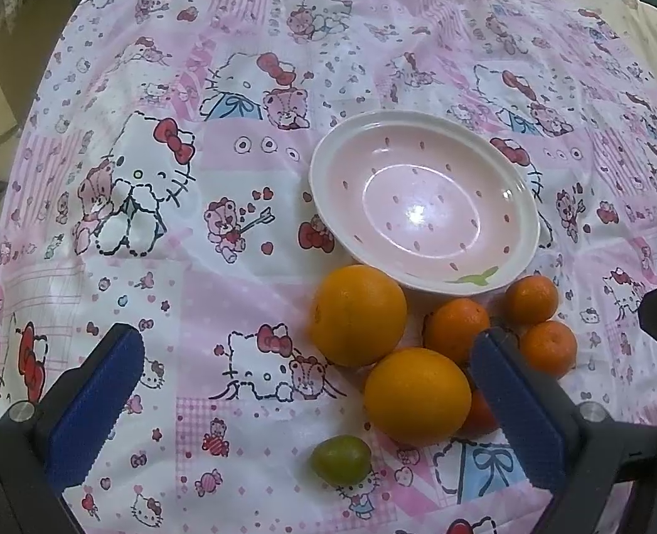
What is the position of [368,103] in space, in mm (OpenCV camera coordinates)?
(42, -163, 365)

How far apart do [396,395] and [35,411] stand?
17.4 cm

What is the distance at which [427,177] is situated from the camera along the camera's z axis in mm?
340

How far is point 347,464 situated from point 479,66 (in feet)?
1.601

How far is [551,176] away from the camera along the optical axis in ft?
1.122

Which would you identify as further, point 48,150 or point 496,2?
point 496,2

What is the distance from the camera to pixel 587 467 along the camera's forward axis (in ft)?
0.172

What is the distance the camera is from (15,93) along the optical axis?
0.623 metres

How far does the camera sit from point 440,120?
35.1cm

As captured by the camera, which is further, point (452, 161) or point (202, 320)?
point (452, 161)

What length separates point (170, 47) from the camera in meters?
0.358

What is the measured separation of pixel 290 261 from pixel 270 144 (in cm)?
11.2

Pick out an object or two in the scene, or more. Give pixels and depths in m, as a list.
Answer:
- cartoon-print bed cover (241, 117): 0.322 m
- small green fruit (341, 456): 0.193 m

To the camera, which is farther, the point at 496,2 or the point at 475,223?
the point at 496,2

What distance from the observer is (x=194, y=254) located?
0.809 feet

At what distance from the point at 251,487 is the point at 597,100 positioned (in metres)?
0.635

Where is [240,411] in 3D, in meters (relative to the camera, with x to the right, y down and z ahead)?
(-0.049, 0.084, 0.207)

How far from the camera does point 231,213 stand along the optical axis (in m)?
0.277
